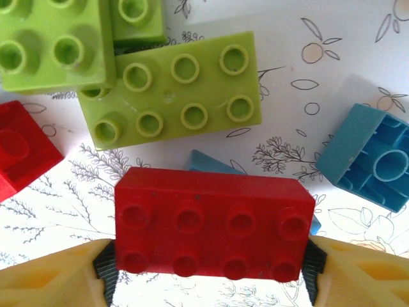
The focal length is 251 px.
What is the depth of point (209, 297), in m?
0.15
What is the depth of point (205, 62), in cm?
8.3
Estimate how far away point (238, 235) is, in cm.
7.8
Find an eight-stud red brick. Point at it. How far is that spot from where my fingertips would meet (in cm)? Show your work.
Where the fingertips would meet: at (209, 248), depth ≈ 9.3 cm
Eight-stud red brick: at (214, 223), depth ≈ 8.1 cm
Forward = object depth − fingertip depth = 8.1 − 9.3 = -1.2 cm
Right of the fingertips ≈ 0.1 cm
Down from the fingertips ≈ -1.3 cm
Total distance = √(forward² + right² + down²) = √((-1.2)² + 0.1² + (-1.3)²) = 1.8 cm
